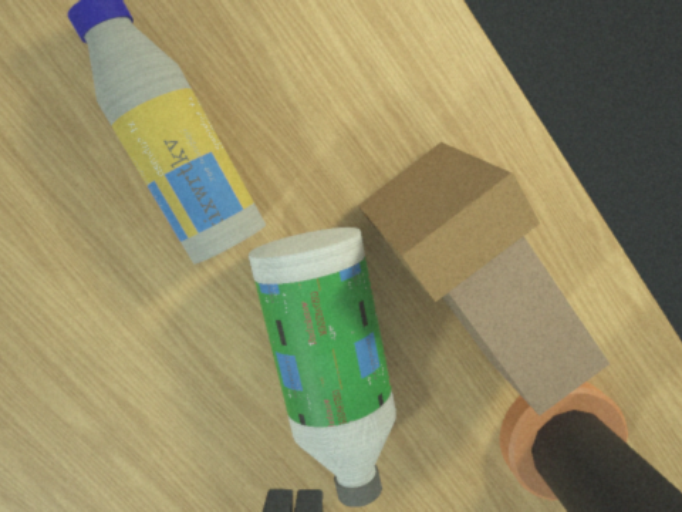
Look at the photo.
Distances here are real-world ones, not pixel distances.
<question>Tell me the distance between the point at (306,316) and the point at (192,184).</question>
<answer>9.4 cm.</answer>
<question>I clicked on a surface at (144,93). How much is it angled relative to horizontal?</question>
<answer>11°.</answer>
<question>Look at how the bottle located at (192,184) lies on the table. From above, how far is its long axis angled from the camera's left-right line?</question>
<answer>63°.</answer>
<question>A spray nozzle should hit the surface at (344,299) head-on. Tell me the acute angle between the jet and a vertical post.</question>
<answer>28°.</answer>
